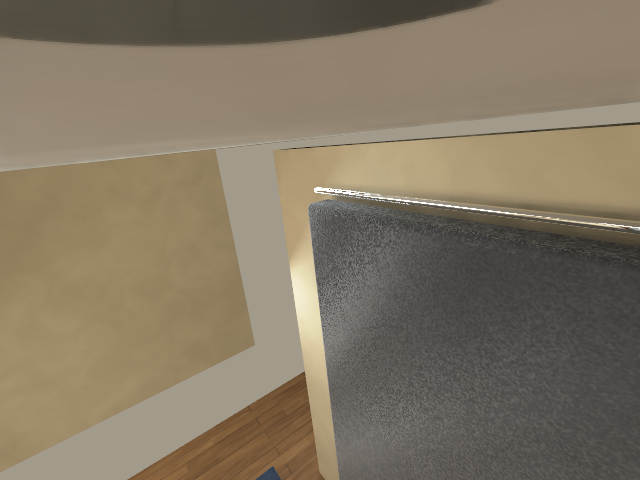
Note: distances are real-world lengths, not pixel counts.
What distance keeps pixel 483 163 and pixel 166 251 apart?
327.0 centimetres

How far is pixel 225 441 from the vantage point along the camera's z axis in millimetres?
2863

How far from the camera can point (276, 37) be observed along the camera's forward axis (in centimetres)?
19.6

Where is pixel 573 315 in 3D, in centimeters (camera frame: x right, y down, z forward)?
(50.5, 15.0, 59.7)

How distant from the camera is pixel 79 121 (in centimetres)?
3.9

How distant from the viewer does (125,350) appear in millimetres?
3227

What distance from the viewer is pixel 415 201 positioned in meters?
0.92

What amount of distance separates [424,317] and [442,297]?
108mm

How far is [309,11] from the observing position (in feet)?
0.53

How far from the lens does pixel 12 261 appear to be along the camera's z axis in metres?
2.56

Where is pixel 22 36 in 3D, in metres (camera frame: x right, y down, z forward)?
(-0.154, -0.105, 0.155)

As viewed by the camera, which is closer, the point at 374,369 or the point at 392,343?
the point at 392,343

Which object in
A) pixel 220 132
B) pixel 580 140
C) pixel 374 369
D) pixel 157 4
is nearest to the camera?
pixel 220 132

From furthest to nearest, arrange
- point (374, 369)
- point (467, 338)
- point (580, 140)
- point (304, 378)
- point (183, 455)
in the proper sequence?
point (304, 378)
point (183, 455)
point (374, 369)
point (467, 338)
point (580, 140)

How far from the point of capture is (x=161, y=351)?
3.46 metres

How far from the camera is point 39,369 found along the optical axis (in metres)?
2.82

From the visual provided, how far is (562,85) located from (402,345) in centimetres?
107.1

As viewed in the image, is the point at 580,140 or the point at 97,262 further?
the point at 97,262

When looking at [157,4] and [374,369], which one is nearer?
[157,4]

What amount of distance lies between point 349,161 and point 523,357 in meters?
0.86

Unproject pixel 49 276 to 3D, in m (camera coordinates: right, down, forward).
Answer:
(-2.461, 0.332, 2.727)

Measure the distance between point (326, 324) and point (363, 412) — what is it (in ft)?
1.39

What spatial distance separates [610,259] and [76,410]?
428.7cm
